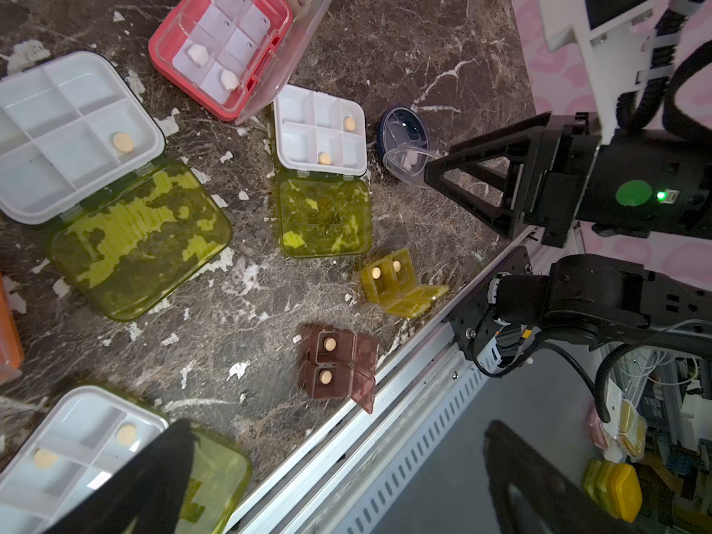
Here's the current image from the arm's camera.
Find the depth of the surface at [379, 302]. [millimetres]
That's 297 millimetres.
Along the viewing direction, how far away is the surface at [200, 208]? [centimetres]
Around 22.0 centimetres.
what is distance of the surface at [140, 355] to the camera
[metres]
I'd estimate 0.198 metres.
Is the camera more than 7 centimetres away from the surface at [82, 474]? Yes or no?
Yes
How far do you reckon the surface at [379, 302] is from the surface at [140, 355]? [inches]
The distance is about 7.9 inches.
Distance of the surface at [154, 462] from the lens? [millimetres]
The surface at [154, 462] sits about 71 millimetres away.
